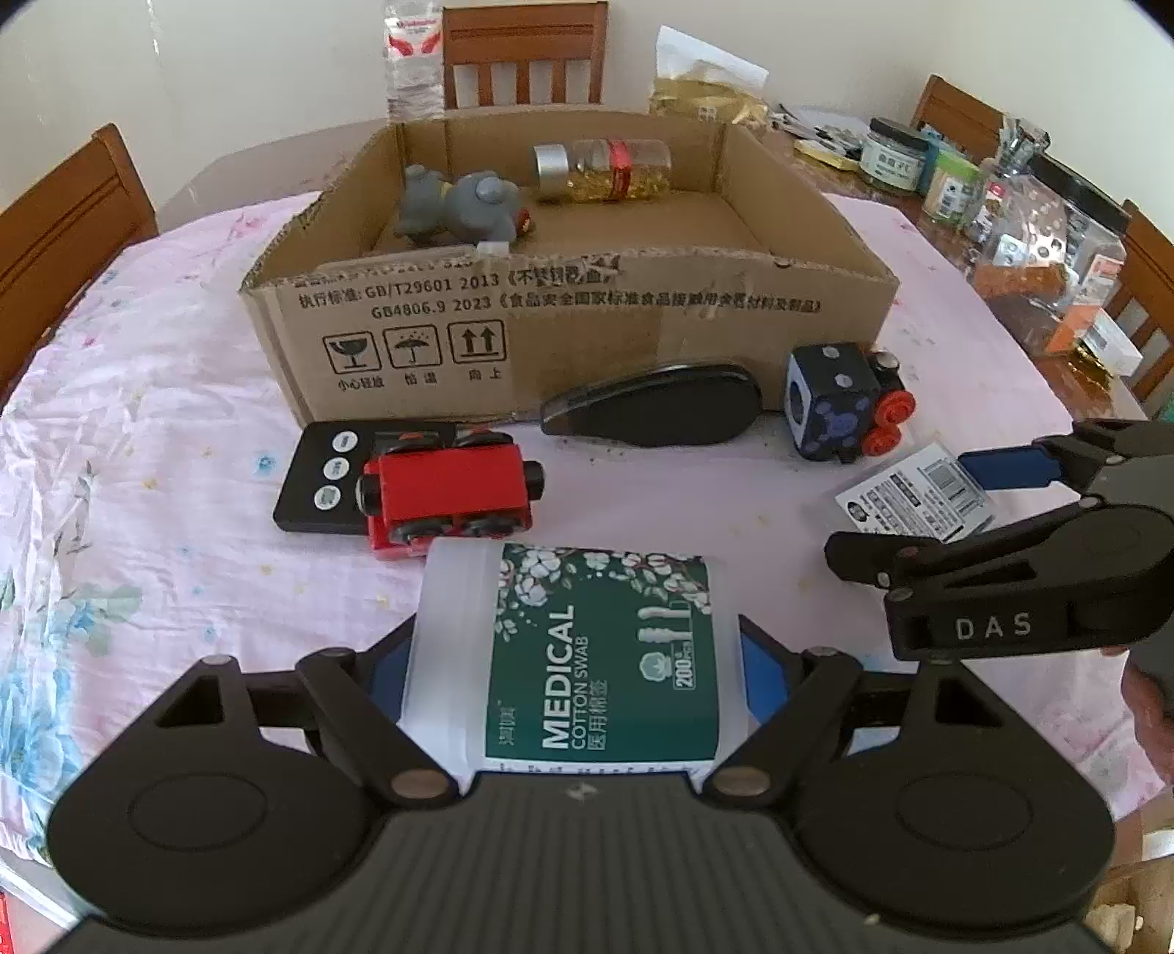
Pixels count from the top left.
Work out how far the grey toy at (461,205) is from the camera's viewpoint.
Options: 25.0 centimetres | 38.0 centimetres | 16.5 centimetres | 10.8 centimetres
25.0 centimetres
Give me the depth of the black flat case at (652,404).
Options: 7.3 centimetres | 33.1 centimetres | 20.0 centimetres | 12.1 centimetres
20.0 centimetres
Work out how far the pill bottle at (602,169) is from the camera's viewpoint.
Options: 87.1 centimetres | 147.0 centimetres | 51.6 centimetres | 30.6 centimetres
30.6 centimetres
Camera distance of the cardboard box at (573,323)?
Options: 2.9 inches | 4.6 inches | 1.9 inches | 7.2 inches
7.2 inches
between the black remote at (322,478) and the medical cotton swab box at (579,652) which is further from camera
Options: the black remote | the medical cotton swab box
the black remote
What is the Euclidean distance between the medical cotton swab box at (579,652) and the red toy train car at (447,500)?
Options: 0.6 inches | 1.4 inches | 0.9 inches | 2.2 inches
2.2 inches
